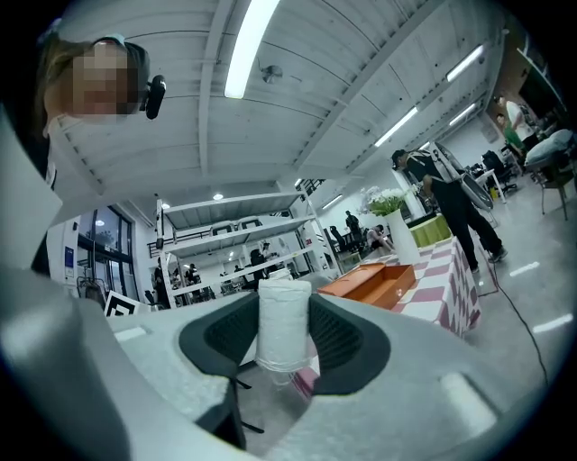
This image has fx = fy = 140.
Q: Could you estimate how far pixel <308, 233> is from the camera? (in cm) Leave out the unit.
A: 216.9
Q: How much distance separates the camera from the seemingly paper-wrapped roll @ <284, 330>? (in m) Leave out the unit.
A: 0.091
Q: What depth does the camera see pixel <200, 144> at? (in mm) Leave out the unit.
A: 1482
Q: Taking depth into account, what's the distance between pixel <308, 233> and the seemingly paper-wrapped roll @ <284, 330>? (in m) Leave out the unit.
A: 2.112
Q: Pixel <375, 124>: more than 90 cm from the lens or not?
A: Yes.
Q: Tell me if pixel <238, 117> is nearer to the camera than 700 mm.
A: No.
